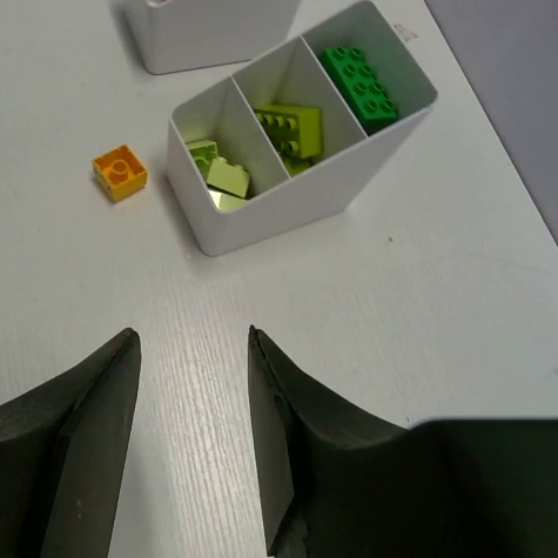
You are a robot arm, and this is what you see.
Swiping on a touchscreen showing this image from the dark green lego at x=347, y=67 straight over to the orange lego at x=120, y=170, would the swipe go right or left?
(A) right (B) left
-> (B)
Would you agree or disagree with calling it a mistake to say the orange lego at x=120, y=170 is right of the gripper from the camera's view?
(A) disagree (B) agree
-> (B)
